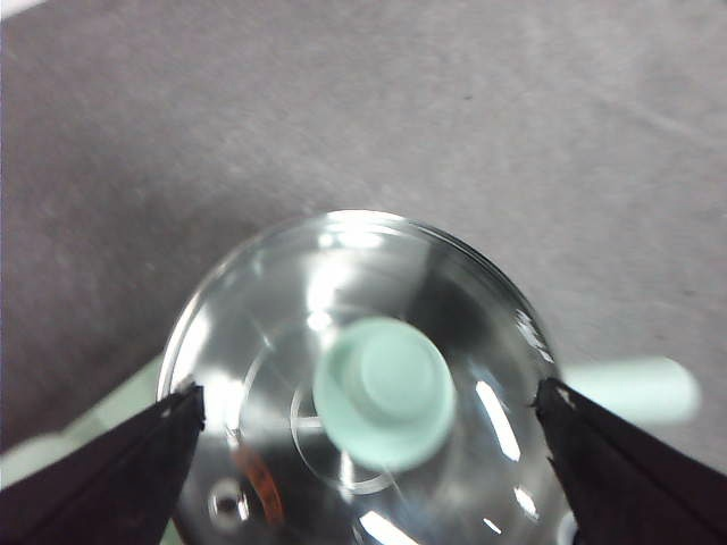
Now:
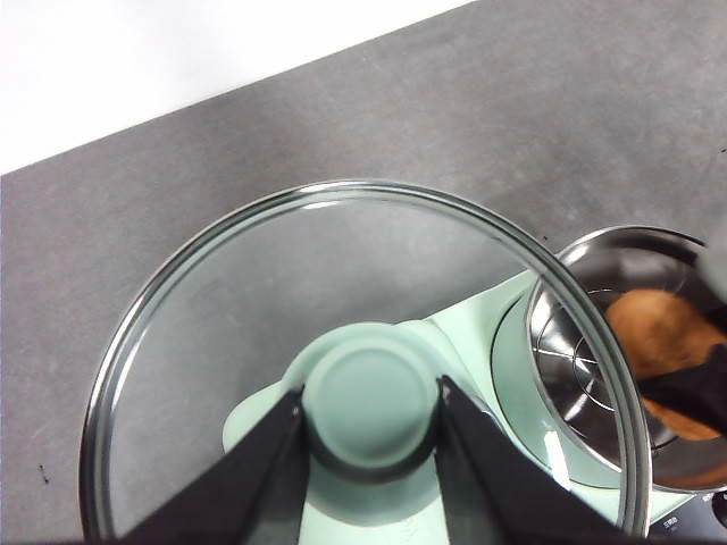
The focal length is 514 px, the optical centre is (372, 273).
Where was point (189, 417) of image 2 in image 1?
out of view
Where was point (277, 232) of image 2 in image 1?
out of view
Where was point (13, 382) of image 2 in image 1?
out of view
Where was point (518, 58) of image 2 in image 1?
[215, 23]
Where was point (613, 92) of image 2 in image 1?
[337, 50]
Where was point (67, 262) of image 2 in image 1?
out of view
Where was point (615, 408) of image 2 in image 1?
moved
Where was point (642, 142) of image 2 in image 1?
[379, 105]
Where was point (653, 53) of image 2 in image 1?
[377, 0]
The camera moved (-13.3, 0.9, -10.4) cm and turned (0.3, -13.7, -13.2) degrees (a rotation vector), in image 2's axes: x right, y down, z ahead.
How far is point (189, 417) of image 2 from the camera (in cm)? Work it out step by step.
In image 1: out of view, so can't triangulate
Estimated depth ≈ 41.2 cm
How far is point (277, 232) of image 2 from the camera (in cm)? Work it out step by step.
In image 1: out of view, so can't triangulate
Estimated depth ≈ 47.8 cm
